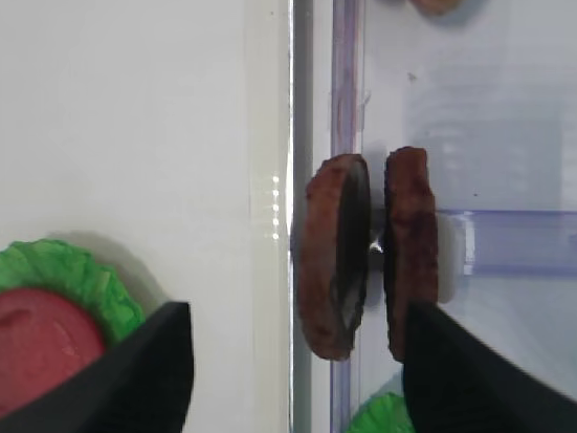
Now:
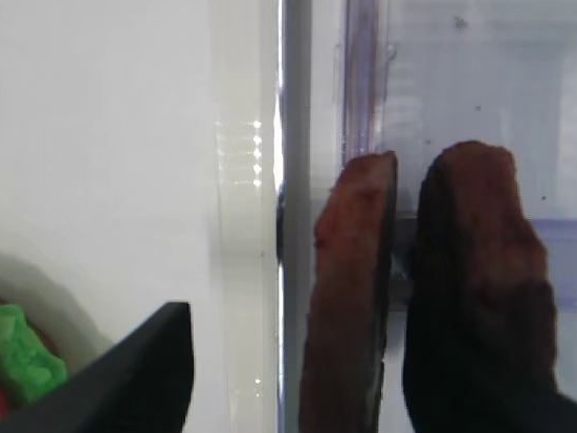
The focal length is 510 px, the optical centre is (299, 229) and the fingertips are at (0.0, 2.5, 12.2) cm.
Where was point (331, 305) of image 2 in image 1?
[314, 227]
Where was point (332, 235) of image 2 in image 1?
[315, 191]
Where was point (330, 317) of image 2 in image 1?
[314, 233]
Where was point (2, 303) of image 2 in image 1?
[100, 266]
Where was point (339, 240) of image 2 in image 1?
[319, 193]
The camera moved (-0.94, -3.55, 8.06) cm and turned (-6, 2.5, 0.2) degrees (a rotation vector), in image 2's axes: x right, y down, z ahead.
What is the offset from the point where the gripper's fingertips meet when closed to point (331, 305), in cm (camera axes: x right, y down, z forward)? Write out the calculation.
In image 1: (314, 227)
Lens distortion: small
With the camera's turn undone = (314, 227) rotated by (6, -2.5, -0.2) degrees = (292, 173)
Shift in y = 173 - 305 = -132 px
Pixels from centre = 173 - 229 = -56 px
Depth = (focal length * move down - pixels from centre * move ahead) / shift = (510 * (-3.55) - (-56) * 8.06) / (-132) = (-1810.5 - (-451.36)) / (-132) = -1359.14 / (-132) = 10.3 cm
Right of the camera = (x - centre x) * depth / focal length = (331 - 299) * 10.3 / 510 = 0.6 cm
Down from the camera = (y - centre y) * depth / focal length = (305 - 229) * 10.3 / 510 = 1.5 cm
From the fingertips = (right, down, depth) - fingertips = (0.6, 1.5, 10.3) - (0.0, 2.5, 12.2) = (0.6, -1.0, -1.9) cm
Would closing now pinch that exact spot? maybe
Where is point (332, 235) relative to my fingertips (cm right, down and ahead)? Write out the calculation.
In image 1: (315, 191)
Lens distortion: small
With the camera's turn undone = (315, 191) rotated by (6, -2.5, -0.2) degrees = (293, 137)
Shift in y = 137 - 235 = -98 px
Pixels from centre = 137 - 229 = -92 px
Depth = (focal length * move down - pixels from centre * move ahead) / shift = (510 * (-3.55) - (-92) * 8.06) / (-98) = (-1810.5 - (-741.52)) / (-98) = -1068.98 / (-98) = 10.9 cm
Right of the camera = (x - centre x) * depth / focal length = (332 - 299) * 10.9 / 510 = 0.7 cm
Down from the camera = (y - centre y) * depth / focal length = (235 - 229) * 10.9 / 510 = 0.1 cm
From the fingertips = (right, down, depth) - fingertips = (0.7, 0.1, 10.9) - (0.0, 2.5, 12.2) = (0.7, -2.4, -1.3) cm
Would closing now pinch that exact spot? no
